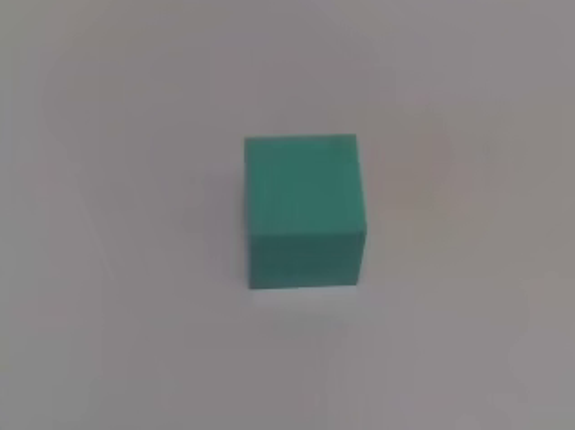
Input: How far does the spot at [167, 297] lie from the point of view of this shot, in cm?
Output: 35.9 cm
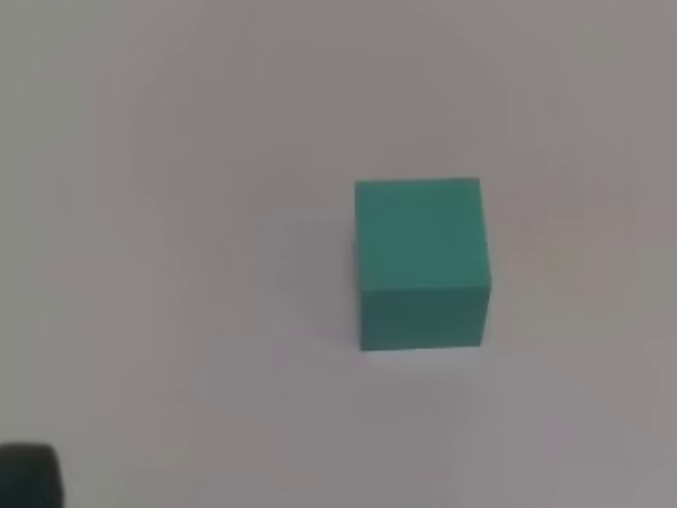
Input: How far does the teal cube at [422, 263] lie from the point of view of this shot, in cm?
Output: 33.1 cm
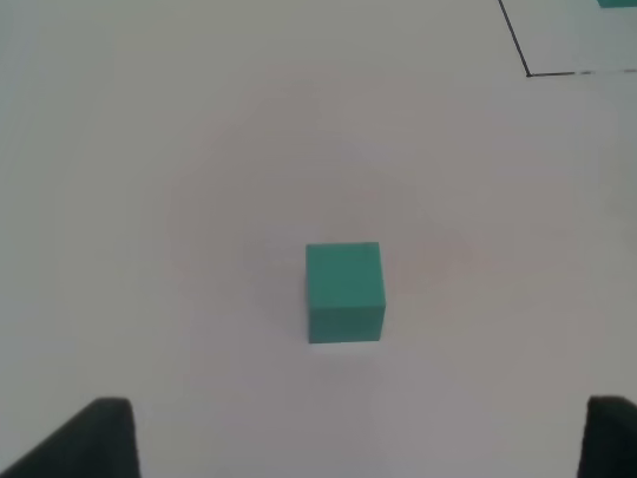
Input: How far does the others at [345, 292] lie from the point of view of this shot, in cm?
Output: 33.0 cm
